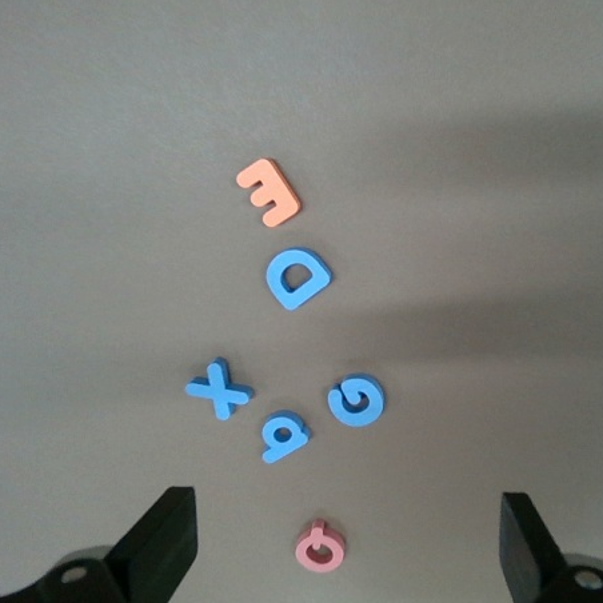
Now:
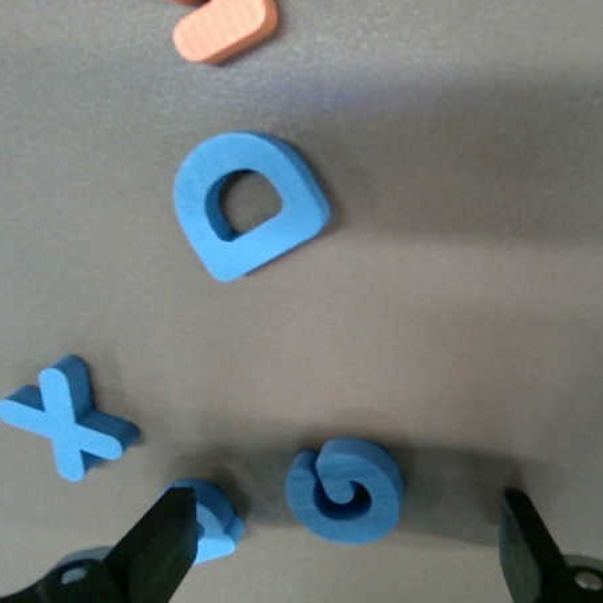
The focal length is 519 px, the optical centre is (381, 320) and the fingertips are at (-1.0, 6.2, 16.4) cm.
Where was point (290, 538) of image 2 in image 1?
[333, 430]
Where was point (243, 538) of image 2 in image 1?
[311, 434]
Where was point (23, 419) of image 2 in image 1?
[199, 391]
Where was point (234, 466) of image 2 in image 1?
[301, 398]
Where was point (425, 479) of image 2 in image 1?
[392, 385]
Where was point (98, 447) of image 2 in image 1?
[236, 399]
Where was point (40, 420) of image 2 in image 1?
[207, 390]
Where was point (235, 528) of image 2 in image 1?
[306, 430]
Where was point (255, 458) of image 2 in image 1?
[311, 392]
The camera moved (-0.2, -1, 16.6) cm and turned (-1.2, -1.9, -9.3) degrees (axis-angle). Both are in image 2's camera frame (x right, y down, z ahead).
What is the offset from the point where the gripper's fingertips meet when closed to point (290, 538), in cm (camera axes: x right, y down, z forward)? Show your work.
Same point in image 1: (333, 430)
Lens distortion: small
With the camera's turn undone = (333, 430) rotated by (1.2, 1.9, 9.3) degrees = (334, 411)
Disparity in y = 411 - 538 = -127 px
Pixels from centre = 411 - 320 = 91 px
Depth = (focal length * move down - pixels from centre * move ahead) / disparity = (519 * (-1) - 91 * 16.6) / (-127) = (-519 - 1510.6) / (-127) = -2029.6 / (-127) = 16.0 cm
Right of the camera = (x - centre x) * depth / focal length = (290 - 381) * 16.0 / 519 = -2.8 cm
Down from the camera = (y - centre y) * depth / focal length = (538 - 320) * 16.0 / 519 = 6.7 cm
From the fingertips = (right, down, depth) - fingertips = (-2.8, 6.7, 16.0) - (-1.0, 6.2, 16.4) = (-1.8, 0.5, -0.4) cm
Between the fingers? yes
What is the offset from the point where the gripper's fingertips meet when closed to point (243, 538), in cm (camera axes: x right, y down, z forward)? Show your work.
Same point in image 1: (311, 434)
Lens distortion: small
With the camera's turn undone = (311, 434) rotated by (1.2, 1.9, 9.3) degrees = (312, 411)
Disparity in y = 411 - 538 = -127 px
Pixels from centre = 411 - 320 = 91 px
Depth = (focal length * move down - pixels from centre * move ahead) / disparity = (519 * (-1) - 91 * 16.6) / (-127) = (-519 - 1510.6) / (-127) = -2029.6 / (-127) = 16.0 cm
Right of the camera = (x - centre x) * depth / focal length = (243 - 381) * 16.0 / 519 = -4.3 cm
Down from the camera = (y - centre y) * depth / focal length = (538 - 320) * 16.0 / 519 = 6.7 cm
From the fingertips = (right, down, depth) - fingertips = (-4.3, 6.7, 16.0) - (-1.0, 6.2, 16.4) = (-3.3, 0.5, -0.4) cm
Between the fingers? maybe
